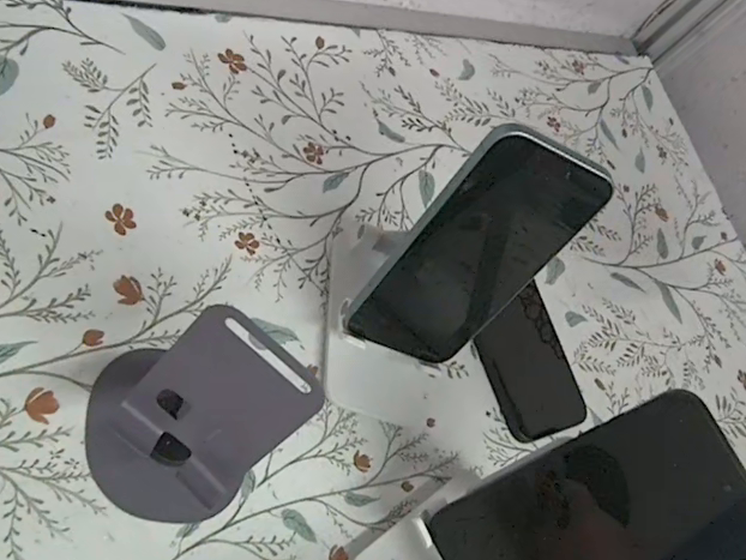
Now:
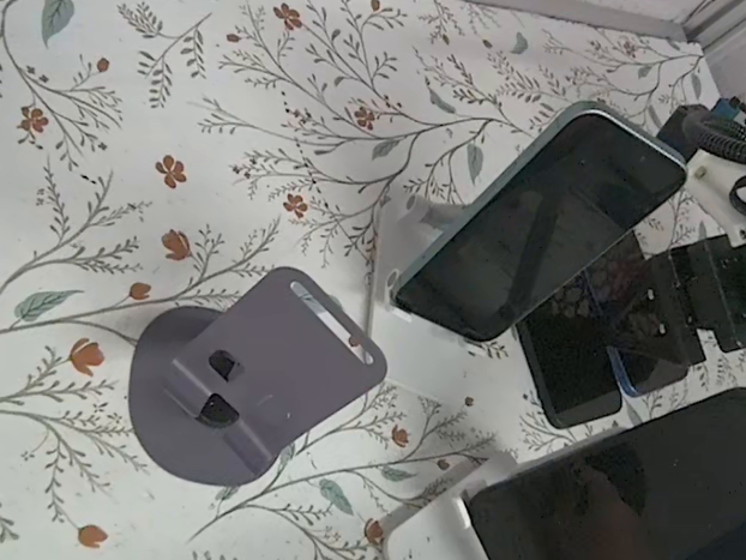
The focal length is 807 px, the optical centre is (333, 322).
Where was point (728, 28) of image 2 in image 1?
[676, 39]
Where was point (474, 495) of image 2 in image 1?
[435, 514]
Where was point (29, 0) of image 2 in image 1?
out of view
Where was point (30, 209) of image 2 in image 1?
out of view
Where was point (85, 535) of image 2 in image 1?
out of view
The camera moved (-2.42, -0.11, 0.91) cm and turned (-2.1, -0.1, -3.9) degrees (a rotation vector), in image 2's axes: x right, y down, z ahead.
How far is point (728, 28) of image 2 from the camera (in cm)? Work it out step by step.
In image 1: (676, 39)
Lens distortion: small, but non-square pixels can throw off triangulation
Depth ~ 81.1 cm
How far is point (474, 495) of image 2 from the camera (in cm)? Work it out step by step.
In image 1: (435, 514)
Lens distortion: small, but non-square pixels can throw off triangulation
Depth ~ 40.2 cm
